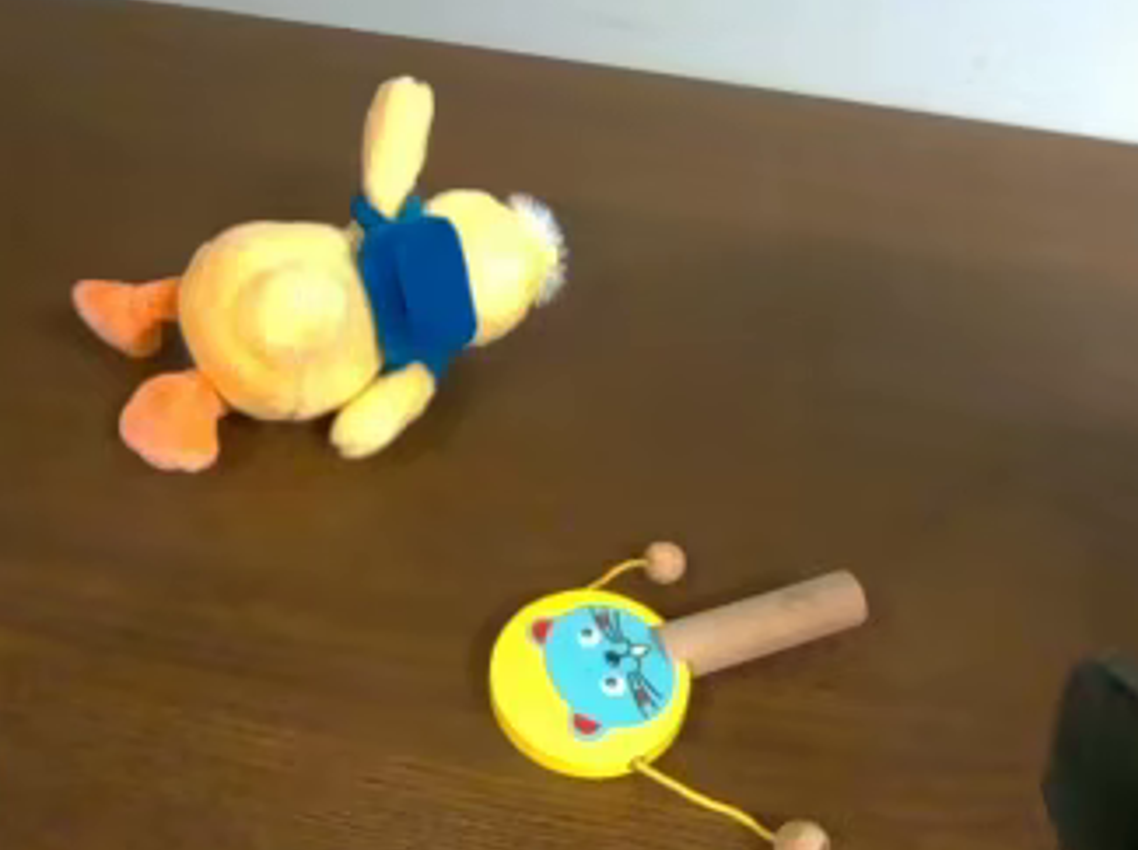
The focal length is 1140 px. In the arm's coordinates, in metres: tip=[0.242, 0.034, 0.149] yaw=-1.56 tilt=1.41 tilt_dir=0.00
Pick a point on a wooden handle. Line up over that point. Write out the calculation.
Wooden handle: pixel (716, 638)
Spot straight below the gripper: below the picture
Error right in the picture: about 0.065 m
Error up in the picture: about 0.134 m
Picture right, in the arm's axes = (cos(yaw), sin(yaw)) = (cos(-1.56), sin(-1.56)) = (0.011, -1.000)
Picture up, in the arm's axes = (-sin(yaw), cos(yaw)) = (1.000, 0.011)
Move = error right * picture right + error up * picture up = 0.065 * (0.011, -1.000) + 0.134 * (1.000, 0.011) = (0.135, -0.064) m
Goal = tip + move = (0.242, 0.034) + (0.135, -0.064) = (0.377, -0.030) m
Length of the move = sqrt(0.135^2 + (-0.064)^2) = 0.149 m
Lined up before moving (within 0.02 m)? 0.149 >= 0.02, so no
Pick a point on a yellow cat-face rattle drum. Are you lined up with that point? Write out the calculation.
Yellow cat-face rattle drum: pixel (593, 666)
Spot straight below the gripper: below the picture
Error right in the picture: about 0.032 m
Error up in the picture: about 0.124 m
Picture right, in the arm's axes = (cos(yaw), sin(yaw)) = (cos(-1.56), sin(-1.56)) = (0.011, -1.000)
Picture up, in the arm's axes = (-sin(yaw), cos(yaw)) = (1.000, 0.011)
Move = error right * picture right + error up * picture up = 0.032 * (0.011, -1.000) + 0.124 * (1.000, 0.011) = (0.124, -0.031) m
Goal = tip + move = (0.242, 0.034) + (0.124, -0.031) = (0.366, 0.003) m
Length of the move = sqrt(0.124^2 + (-0.031)^2) = 0.128 m
Lined up (within 0.02 m)? 0.128 >= 0.02, so no
